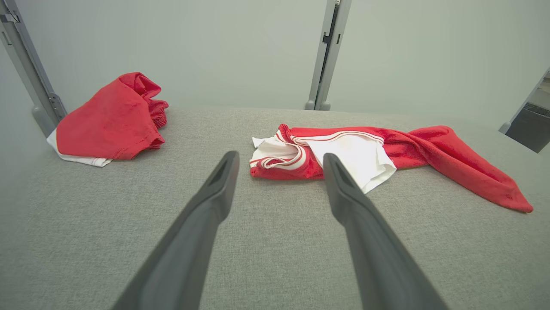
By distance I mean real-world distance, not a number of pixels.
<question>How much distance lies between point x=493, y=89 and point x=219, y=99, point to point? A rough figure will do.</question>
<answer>The real-world distance between point x=493, y=89 and point x=219, y=99 is approximately 1.23 m.</answer>
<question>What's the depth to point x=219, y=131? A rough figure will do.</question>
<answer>Point x=219, y=131 lies at roughly 0.39 m from the camera.</answer>
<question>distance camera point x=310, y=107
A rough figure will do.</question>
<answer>The estimated depth of point x=310, y=107 from the camera is 0.91 m.</answer>
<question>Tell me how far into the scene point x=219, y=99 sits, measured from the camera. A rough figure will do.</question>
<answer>From the lens, point x=219, y=99 is about 0.84 m away.</answer>
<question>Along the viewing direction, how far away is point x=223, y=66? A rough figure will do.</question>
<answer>In this image, the depth of point x=223, y=66 is roughly 0.77 m.</answer>
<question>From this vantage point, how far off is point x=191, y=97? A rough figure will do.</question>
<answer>The estimated depth of point x=191, y=97 from the camera is 0.83 m.</answer>
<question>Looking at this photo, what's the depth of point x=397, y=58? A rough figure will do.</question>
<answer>Relative to the camera, point x=397, y=58 sits at a depth of 0.82 m.</answer>
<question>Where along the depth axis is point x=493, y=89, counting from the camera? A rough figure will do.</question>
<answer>The camera depth at point x=493, y=89 is 0.91 m.</answer>
